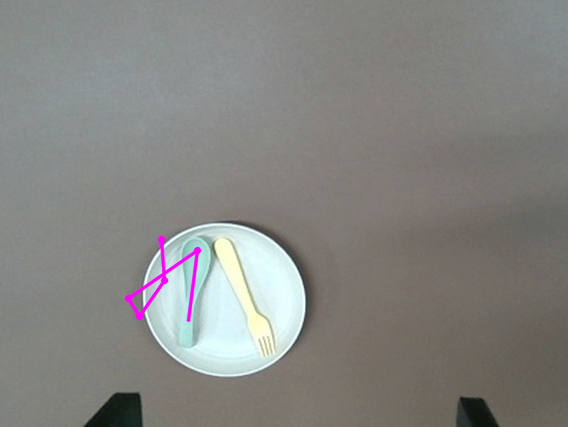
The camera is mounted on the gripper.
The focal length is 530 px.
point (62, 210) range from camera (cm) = 67.6
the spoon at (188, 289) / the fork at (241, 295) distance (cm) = 6.4
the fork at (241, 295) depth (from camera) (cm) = 67.1
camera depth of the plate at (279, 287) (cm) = 67.0
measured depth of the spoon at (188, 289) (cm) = 66.9
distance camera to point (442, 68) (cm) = 60.5
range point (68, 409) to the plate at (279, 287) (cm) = 33.4
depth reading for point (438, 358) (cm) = 67.4
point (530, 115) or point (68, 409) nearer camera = point (530, 115)
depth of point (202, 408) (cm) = 71.5
